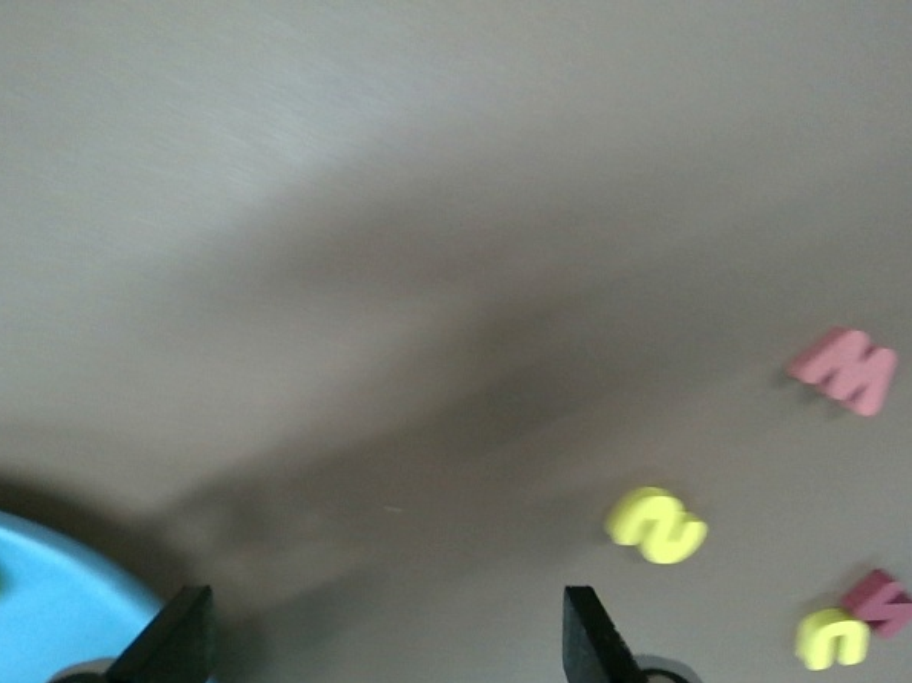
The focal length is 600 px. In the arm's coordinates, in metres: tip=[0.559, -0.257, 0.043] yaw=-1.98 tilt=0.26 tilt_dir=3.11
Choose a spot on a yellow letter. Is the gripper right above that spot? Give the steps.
Yellow letter: at (826, 627)
Where the gripper would land: (384, 507)
Error right in the picture ≈ 0.178 m
Error up in the picture ≈ -0.070 m
Picture right, in the arm's axes = (cos(yaw), sin(yaw)) = (cos(-1.98), sin(-1.98)) = (-0.398, -0.917)
Picture up, in the arm's axes = (-sin(yaw), cos(yaw)) = (0.917, -0.398)
Move = error right × picture right + error up × picture up = 0.178 × (-0.398, -0.917) + (-0.070) × (0.917, -0.398) = (-0.135, -0.135) m
Goal = tip + move = (0.559, -0.257) + (-0.135, -0.135) = (0.424, -0.392) m
Distance to move = √((-0.135)² + (-0.135)²) = 0.191 m
Lined up (within 0.02 m)? 0.191 ≥ 0.02, so no
